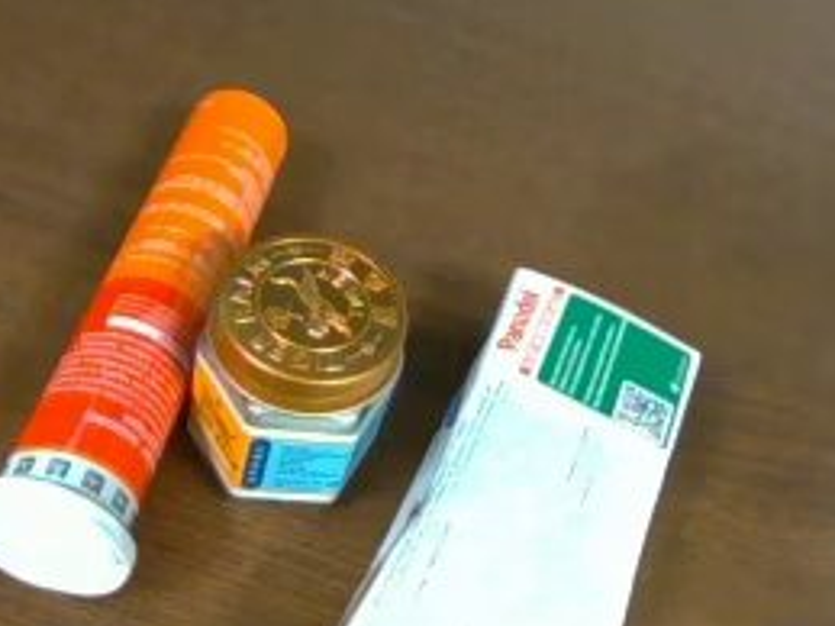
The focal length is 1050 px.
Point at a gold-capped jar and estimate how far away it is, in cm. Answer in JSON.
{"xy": [301, 356], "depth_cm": 20.4}
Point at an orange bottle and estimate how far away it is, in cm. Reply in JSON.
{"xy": [49, 511], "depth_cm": 19.7}
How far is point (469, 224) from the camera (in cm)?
31.2
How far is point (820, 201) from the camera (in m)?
0.358
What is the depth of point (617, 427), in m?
0.238
